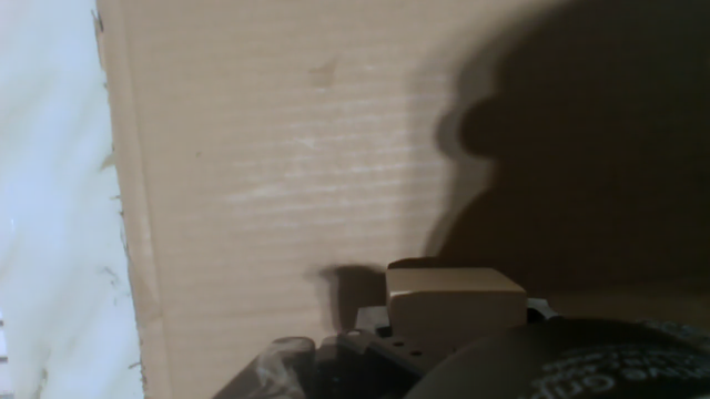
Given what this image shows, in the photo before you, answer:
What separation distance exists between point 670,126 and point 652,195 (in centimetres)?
2.8

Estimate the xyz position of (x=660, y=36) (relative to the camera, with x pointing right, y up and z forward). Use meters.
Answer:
(0.119, 0.066, 0.200)

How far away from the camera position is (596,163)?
20.6cm

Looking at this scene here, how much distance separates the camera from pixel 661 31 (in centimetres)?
20.0

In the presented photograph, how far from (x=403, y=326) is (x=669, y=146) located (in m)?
0.135

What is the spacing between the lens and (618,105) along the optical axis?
204 mm

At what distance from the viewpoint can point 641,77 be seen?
20.2 cm

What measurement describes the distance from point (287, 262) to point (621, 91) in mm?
154

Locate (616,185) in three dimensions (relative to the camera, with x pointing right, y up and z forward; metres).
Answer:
(0.104, 0.007, 0.207)

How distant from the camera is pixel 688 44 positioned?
0.656 feet

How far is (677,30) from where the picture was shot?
0.655 ft

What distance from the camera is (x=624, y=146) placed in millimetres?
205

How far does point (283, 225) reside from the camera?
0.214m

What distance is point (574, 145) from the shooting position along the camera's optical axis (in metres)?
0.206

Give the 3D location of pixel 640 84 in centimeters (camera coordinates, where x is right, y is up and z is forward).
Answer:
(11.2, 4.7, 20.3)
